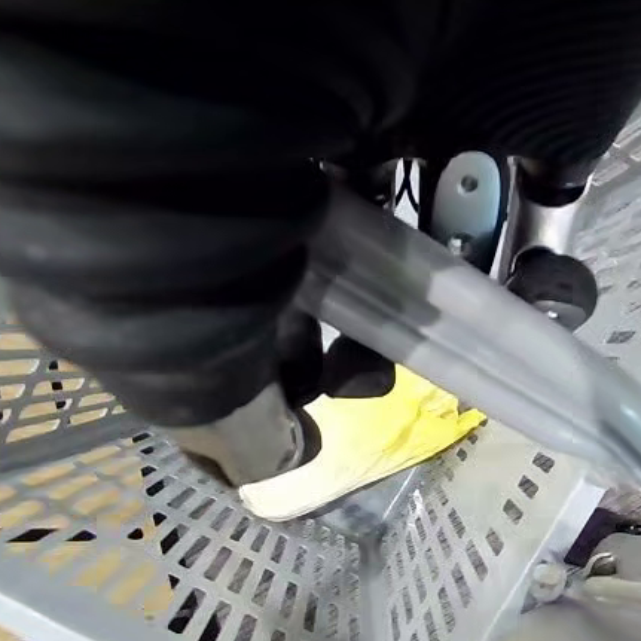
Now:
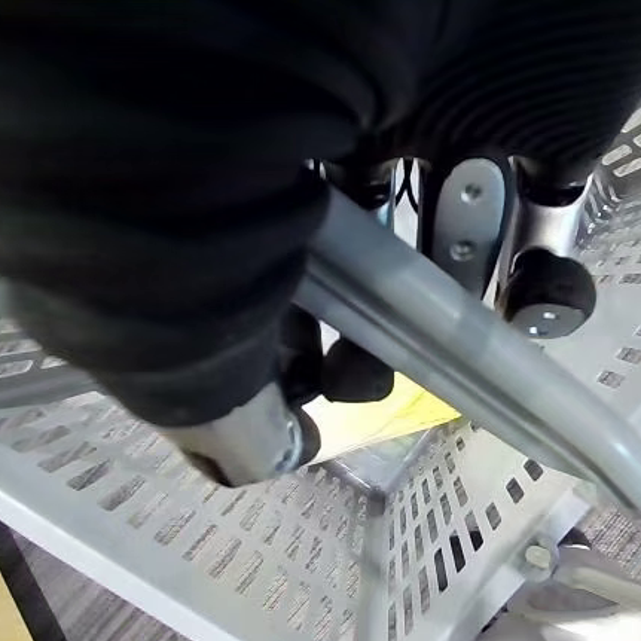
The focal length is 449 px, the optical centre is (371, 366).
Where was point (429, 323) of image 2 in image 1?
moved
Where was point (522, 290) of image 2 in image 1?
on the gripper
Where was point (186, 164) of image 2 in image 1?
on the gripper
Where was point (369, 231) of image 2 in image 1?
moved
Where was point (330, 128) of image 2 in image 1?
on the gripper
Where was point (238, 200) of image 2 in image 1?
on the gripper
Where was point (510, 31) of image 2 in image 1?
on the gripper
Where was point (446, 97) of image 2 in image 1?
on the gripper
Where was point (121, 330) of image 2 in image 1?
on the gripper
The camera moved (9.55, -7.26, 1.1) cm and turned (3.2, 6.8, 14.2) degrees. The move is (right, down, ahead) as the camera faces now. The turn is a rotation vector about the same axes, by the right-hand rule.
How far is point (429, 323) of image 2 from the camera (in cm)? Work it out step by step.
Match in image 1: it moved, so can't triangulate
Depth by eye: about 7.7 cm
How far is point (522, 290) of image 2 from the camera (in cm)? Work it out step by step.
Match in image 1: it moves with the camera, so can't triangulate
Depth by eye: about 10.6 cm
